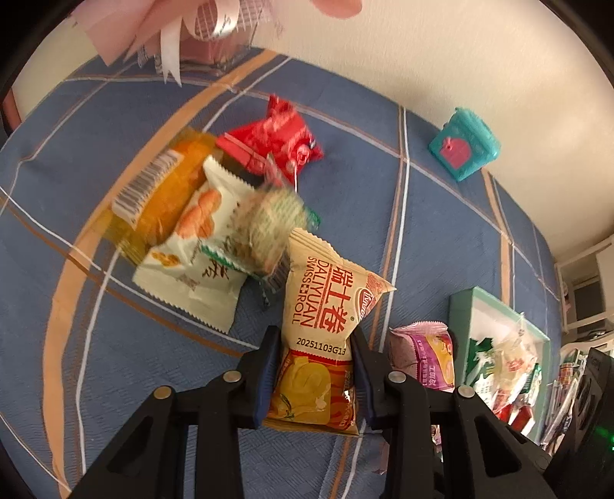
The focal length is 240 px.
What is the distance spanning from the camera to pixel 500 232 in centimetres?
27.8

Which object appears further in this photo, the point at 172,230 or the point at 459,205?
the point at 459,205

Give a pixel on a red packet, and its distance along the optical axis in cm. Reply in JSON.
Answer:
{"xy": [272, 138], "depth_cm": 13.6}

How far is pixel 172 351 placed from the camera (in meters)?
0.121

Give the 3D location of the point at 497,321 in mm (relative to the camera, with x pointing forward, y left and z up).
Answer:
(220, -230, -64)

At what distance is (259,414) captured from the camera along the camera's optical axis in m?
0.070

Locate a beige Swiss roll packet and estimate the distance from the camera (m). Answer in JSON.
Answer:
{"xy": [326, 307], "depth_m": 0.105}

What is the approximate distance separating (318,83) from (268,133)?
7.94 inches

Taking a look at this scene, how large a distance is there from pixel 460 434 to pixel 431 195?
248 mm

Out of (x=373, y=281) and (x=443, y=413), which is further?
(x=373, y=281)

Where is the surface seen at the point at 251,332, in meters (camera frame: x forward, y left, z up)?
(0.141, 0.037, -0.039)

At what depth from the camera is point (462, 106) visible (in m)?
0.262

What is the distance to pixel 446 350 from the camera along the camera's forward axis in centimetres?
13.2

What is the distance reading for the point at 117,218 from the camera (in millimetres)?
126

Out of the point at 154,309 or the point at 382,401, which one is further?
the point at 154,309

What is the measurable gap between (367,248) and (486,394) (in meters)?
0.183

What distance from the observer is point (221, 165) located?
132 mm

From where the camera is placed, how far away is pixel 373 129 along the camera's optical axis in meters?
0.240

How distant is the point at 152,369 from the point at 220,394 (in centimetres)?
8.2
